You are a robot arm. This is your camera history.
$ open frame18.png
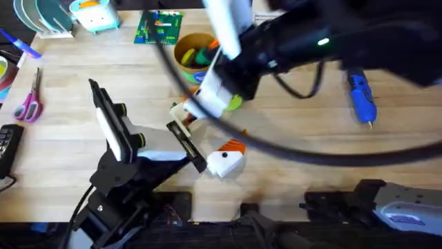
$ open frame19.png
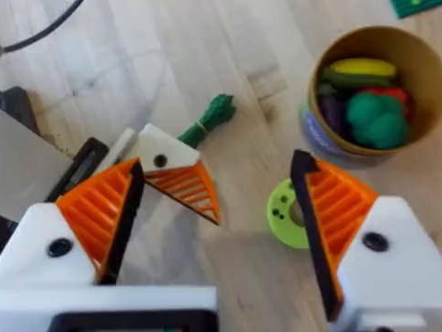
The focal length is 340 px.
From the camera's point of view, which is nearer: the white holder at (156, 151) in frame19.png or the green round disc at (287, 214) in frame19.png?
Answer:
The white holder
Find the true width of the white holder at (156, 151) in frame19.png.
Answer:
4.1 centimeters
